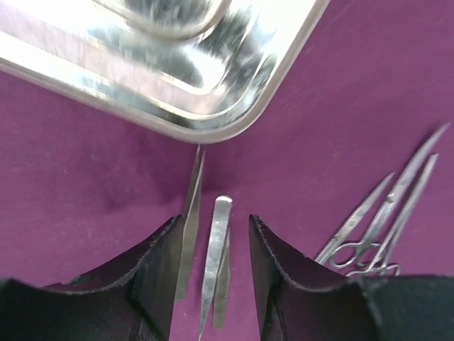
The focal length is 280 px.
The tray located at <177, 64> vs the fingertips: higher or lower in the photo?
Higher
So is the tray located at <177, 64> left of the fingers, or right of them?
Left
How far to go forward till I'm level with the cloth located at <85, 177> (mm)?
Approx. 17 mm
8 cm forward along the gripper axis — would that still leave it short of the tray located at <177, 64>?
No
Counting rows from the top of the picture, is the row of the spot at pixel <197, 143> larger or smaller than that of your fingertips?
Smaller
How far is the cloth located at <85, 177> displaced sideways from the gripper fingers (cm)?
Left by 7.1 cm
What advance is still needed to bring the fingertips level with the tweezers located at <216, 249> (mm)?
Approx. 8 mm
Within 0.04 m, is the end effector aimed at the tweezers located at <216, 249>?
No
